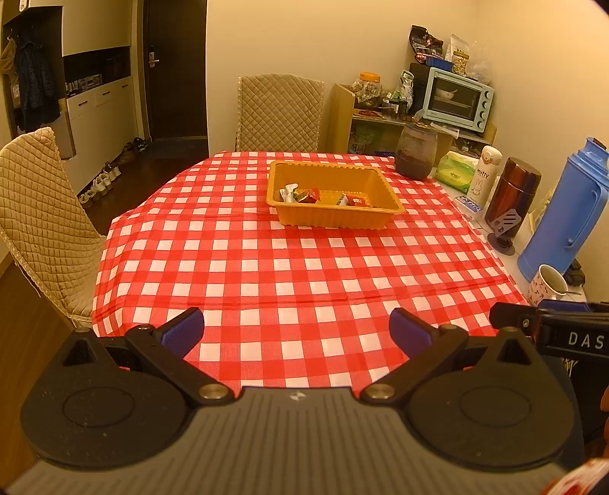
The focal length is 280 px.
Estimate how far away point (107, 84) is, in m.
1.961
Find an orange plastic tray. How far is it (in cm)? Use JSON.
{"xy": [333, 179], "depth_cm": 69.3}
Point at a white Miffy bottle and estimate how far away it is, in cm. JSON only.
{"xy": [485, 174], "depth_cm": 65.6}
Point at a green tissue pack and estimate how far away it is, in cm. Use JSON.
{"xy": [455, 171], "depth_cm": 79.5}
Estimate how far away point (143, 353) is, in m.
0.074
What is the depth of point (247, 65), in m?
1.353
